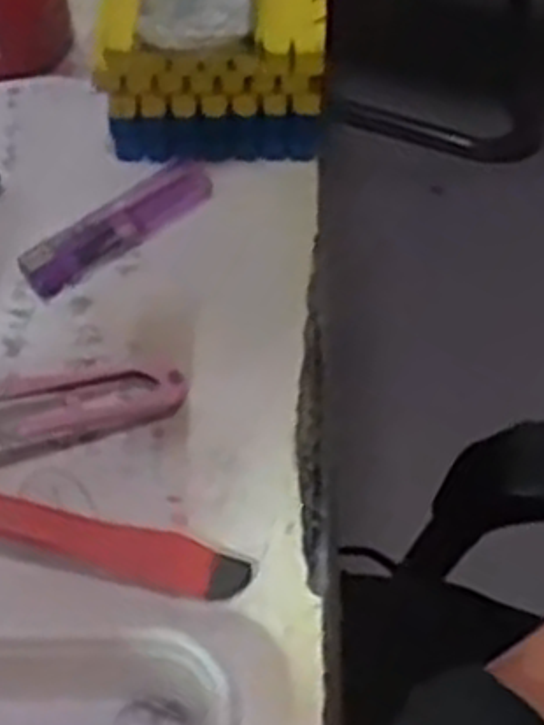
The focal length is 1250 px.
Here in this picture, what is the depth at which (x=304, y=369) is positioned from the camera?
1.467ft

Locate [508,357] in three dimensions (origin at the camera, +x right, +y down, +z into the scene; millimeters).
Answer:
(294, -7, 1558)

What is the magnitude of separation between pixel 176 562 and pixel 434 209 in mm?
1133

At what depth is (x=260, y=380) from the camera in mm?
449

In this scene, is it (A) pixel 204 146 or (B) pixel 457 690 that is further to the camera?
(A) pixel 204 146

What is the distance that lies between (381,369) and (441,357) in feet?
0.254

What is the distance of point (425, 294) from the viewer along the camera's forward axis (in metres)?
1.531

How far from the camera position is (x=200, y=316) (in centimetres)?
46.6

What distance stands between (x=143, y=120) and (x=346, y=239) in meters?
1.053

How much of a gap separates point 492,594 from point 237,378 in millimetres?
245

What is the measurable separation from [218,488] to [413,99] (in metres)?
1.104

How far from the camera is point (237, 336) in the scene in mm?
462

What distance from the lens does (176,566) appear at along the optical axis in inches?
15.75

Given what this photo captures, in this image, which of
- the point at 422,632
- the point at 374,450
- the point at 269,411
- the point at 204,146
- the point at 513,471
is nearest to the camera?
the point at 269,411

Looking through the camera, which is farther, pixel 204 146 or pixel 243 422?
pixel 204 146

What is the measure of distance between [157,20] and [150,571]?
7.65 inches

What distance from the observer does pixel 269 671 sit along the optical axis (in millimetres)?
390

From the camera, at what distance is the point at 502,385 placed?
1574mm

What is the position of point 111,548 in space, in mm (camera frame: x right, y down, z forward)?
(-51, 58, 401)

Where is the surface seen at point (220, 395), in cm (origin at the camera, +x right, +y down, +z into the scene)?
(-1.8, 1.2, 44.7)

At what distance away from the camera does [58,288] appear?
0.465 m

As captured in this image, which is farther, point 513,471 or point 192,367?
point 513,471

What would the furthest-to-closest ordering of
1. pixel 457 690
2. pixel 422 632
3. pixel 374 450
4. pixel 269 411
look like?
pixel 374 450 → pixel 422 632 → pixel 269 411 → pixel 457 690
